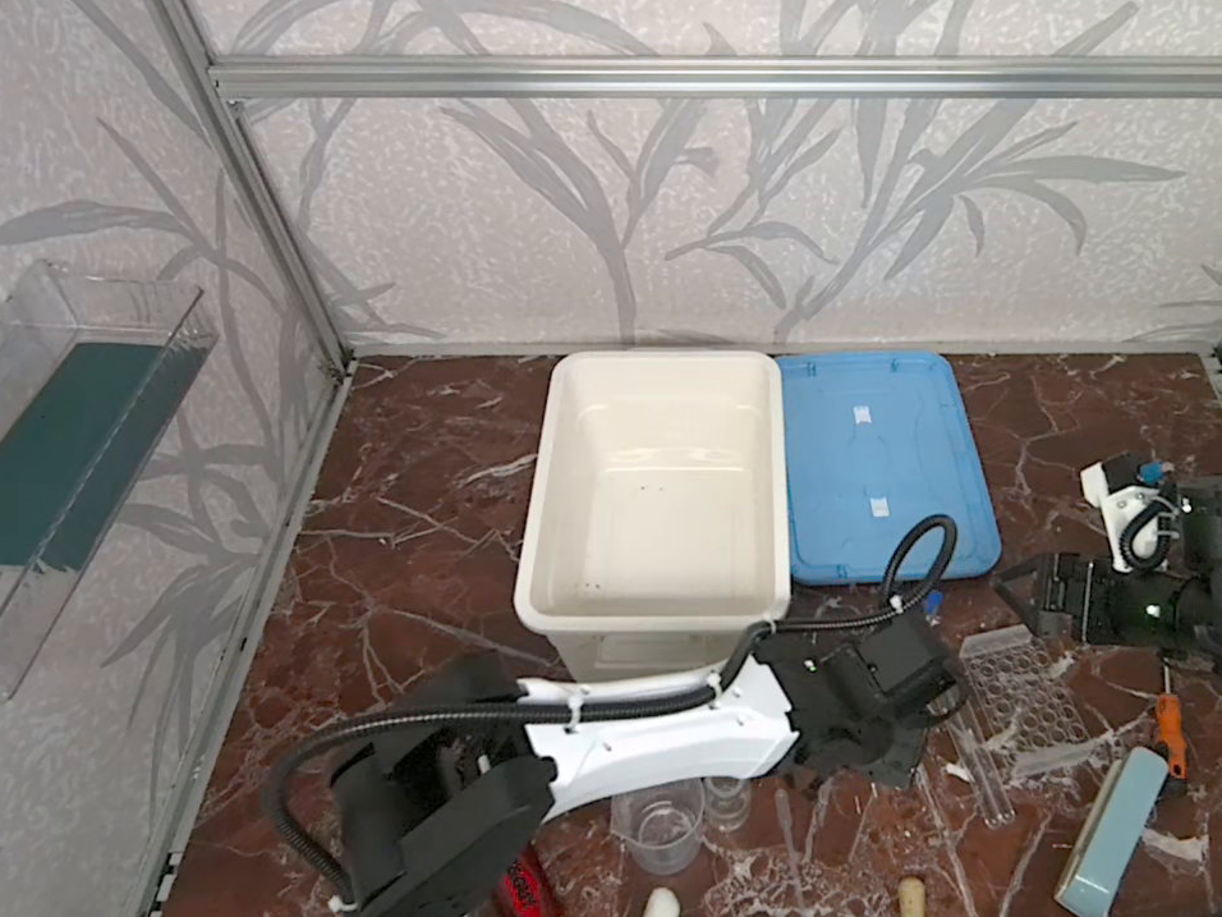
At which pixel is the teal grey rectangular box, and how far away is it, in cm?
(1129, 799), 81.5 cm
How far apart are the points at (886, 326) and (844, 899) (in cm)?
71.0
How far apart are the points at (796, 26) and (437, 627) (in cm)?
72.1
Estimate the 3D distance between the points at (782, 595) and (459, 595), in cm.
39.3
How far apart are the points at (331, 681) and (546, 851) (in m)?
0.29
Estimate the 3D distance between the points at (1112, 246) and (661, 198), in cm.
56.1
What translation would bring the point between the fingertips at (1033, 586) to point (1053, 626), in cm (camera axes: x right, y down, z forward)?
-1.2, 1.5, -9.0
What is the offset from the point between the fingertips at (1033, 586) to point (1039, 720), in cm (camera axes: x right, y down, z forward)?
3.3, 14.1, 8.7
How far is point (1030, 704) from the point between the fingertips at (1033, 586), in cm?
17.2
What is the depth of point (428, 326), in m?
1.25
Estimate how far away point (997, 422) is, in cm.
117.5
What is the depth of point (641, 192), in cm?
110.3
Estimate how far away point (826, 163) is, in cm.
107.3
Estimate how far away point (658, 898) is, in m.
0.78
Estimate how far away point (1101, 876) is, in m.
0.79
